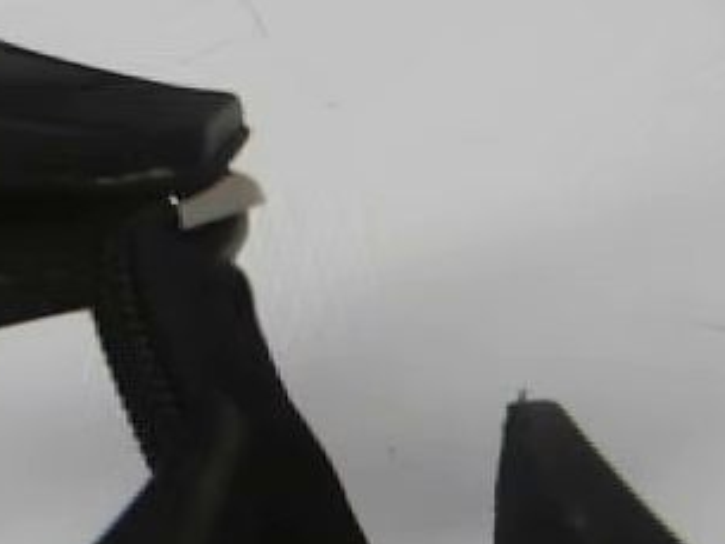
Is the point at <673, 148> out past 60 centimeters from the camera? No
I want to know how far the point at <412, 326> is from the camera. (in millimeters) It's roughly 389 millimeters from the lens.
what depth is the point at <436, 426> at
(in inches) I'd say 14.6 inches.
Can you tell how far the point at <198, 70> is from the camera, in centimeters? Somewhere near 46.0 centimeters.
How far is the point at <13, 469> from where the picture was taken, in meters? I'd estimate 0.390 meters.
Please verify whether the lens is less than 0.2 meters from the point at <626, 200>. No
